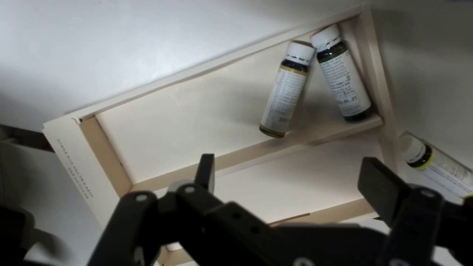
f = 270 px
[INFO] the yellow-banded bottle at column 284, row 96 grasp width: 1.0 in
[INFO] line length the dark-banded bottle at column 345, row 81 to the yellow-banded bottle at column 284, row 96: 1.9 in
